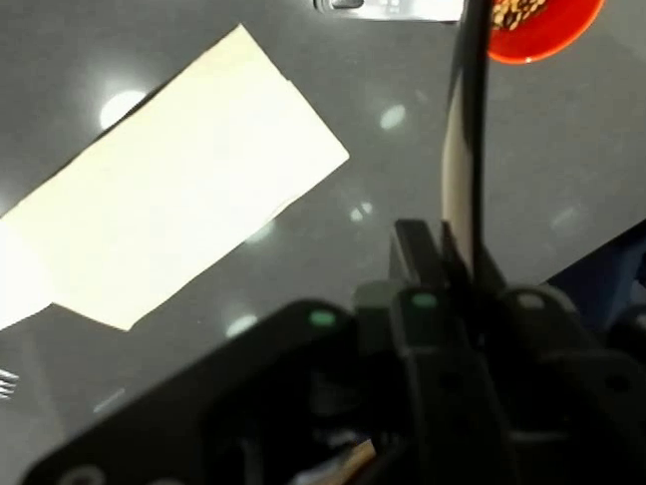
What's the z-distance of point <373, 186> from the camera, in inches? Number only. Answer: 17.8
Guess how far point <380, 250> is from the lens. Give it in inches. Number only. Answer: 20.8
If you stretched a string from point <380, 250> straight to point <266, 87>, how long would it be, in inches? Number only. Answer: 8.7
How far is it from point <165, 229> over to point <358, 434>, in inches? Number only. Answer: 10.4
How far is point <273, 174> located from point <244, 83>, in inches? Number only. Answer: 2.9
Tell me if point <165, 229> is nearer to the camera than 10 inches. Answer: no
Which of point <266, 87> or point <358, 434> is the shorter distance from the camera? Answer: point <358, 434>
Given 10 inches, is point <273, 174> nearer the camera than that? Answer: no
